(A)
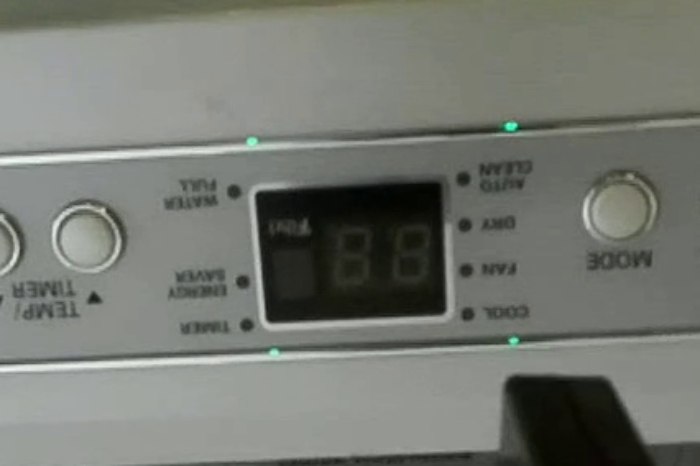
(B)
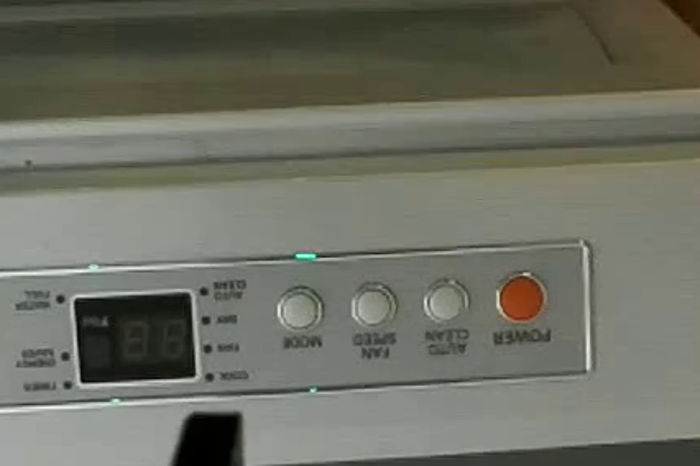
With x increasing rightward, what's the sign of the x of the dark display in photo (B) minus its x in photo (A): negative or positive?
negative
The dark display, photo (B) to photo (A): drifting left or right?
right
